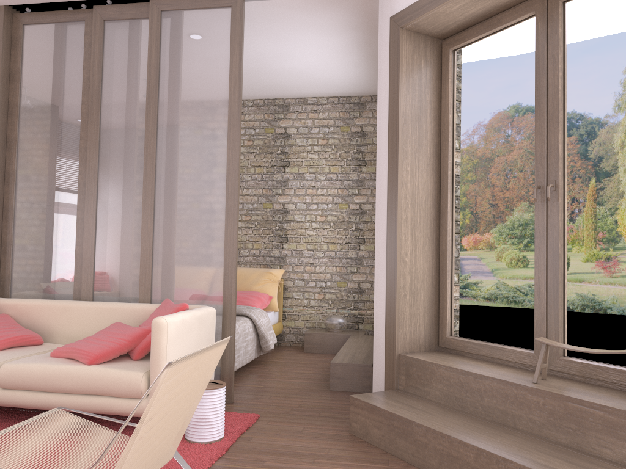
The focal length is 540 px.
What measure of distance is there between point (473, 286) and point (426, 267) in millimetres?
368

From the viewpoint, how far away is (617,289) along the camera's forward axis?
281 centimetres

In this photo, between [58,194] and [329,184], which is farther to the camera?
[329,184]

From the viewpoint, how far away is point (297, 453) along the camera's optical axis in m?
3.11

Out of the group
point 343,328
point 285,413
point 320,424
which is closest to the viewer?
point 320,424

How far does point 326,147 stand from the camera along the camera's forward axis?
277 inches

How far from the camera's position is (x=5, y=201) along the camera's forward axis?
184 inches

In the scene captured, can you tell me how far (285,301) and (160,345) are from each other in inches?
153

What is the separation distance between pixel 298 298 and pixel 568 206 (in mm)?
4357

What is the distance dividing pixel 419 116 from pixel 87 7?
10.1ft

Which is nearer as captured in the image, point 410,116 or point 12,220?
point 410,116

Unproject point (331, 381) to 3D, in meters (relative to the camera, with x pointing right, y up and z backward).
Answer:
(0.16, -1.25, -4.63)

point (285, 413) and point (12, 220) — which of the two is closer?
point (285, 413)

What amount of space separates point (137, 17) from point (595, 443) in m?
4.39

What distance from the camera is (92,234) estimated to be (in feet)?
14.7

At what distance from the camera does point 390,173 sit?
12.6 ft

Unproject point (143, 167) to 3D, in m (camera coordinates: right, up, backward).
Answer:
(-1.36, 0.54, -4.37)

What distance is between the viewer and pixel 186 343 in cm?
348

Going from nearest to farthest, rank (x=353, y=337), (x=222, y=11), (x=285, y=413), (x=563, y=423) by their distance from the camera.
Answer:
(x=563, y=423) < (x=285, y=413) < (x=222, y=11) < (x=353, y=337)

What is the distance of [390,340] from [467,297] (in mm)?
602

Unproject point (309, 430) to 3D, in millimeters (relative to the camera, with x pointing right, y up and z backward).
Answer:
(-22, -1279, -3538)

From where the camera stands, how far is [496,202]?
3514mm

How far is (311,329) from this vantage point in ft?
22.3
